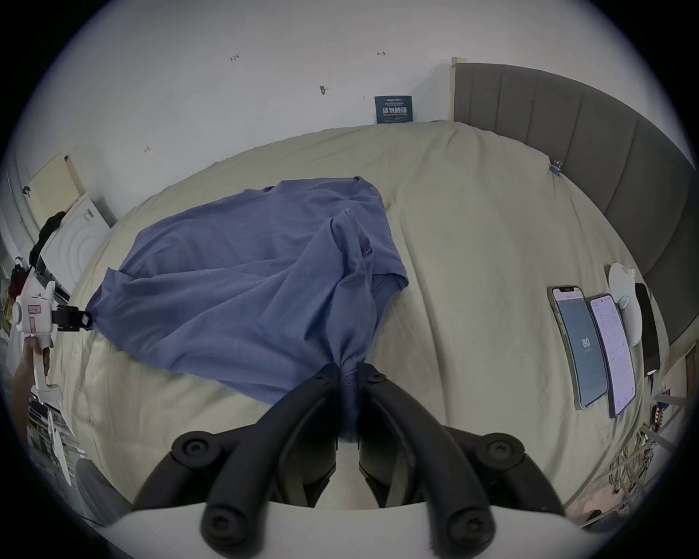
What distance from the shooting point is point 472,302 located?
0.178 metres

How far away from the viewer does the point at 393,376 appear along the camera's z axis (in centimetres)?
15.0

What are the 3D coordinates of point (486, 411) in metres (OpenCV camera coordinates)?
(0.109, 0.105, 0.119)

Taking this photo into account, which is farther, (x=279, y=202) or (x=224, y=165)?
(x=224, y=165)

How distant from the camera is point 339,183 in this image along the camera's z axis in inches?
10.65

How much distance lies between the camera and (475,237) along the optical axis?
0.737 feet

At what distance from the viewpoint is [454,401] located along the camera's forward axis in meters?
0.130

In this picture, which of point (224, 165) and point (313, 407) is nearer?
point (313, 407)

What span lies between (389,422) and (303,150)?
64.2 centimetres

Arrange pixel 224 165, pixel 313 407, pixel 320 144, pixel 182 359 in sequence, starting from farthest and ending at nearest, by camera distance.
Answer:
pixel 224 165
pixel 320 144
pixel 182 359
pixel 313 407

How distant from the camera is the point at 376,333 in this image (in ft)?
0.570

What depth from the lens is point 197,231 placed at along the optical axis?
277 millimetres

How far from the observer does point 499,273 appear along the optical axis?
190 mm

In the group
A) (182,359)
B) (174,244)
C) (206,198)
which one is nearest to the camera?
(182,359)

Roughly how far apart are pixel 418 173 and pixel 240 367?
38.5 centimetres

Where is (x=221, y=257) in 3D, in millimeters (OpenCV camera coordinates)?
(-169, -30, 237)

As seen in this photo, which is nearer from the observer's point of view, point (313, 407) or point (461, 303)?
point (313, 407)

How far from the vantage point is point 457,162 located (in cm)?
34.8

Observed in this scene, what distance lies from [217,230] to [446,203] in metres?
0.347

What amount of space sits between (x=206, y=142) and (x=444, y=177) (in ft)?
3.520

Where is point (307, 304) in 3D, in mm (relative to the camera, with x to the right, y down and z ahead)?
(-30, 18, 147)

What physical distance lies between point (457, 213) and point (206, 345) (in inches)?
13.18

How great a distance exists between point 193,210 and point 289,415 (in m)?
0.417
